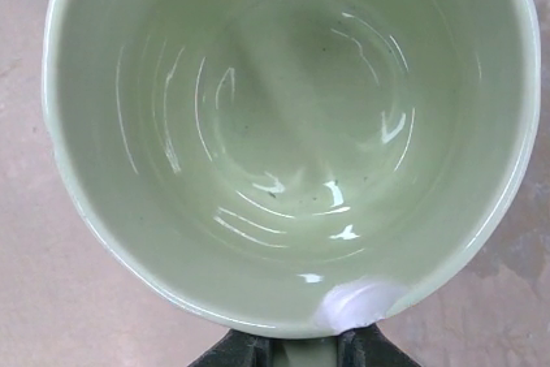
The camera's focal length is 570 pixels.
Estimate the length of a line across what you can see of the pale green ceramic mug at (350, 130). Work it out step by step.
Physical size ≈ 8.7 cm
Edges: (51, 130), (535, 130)
Size in the image = 535 - 51 = 484 px
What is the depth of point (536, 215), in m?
0.326
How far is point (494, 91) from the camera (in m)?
0.112
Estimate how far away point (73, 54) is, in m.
0.104
